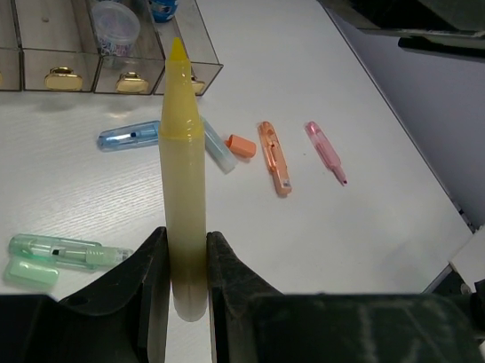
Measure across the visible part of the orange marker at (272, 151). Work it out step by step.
True size ≈ 11.8 cm
Opposite edges: (263, 122), (286, 196)
Size in the image = √((286 - 263)² + (196 - 122)²) = 77 px
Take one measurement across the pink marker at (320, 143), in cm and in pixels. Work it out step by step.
True size ≈ 11.9 cm
Opposite edges: (307, 122), (346, 184)
Size in the image = √((346 - 307)² + (184 - 122)²) = 73 px
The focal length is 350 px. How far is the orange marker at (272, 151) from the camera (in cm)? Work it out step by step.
Distance = focal length · true size / size in the image = 350 · 11.8 / 77 = 53.6 cm
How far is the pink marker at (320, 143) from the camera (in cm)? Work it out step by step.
Distance = focal length · true size / size in the image = 350 · 11.9 / 73 = 57.1 cm
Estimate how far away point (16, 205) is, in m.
0.344
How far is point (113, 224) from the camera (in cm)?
37.8
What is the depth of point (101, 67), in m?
0.390
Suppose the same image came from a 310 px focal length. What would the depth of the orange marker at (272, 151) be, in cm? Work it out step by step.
Distance = focal length · true size / size in the image = 310 · 11.8 / 77 = 47.5 cm
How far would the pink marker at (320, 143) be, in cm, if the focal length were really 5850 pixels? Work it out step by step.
Distance = focal length · true size / size in the image = 5850 · 11.9 / 73 = 953.6 cm
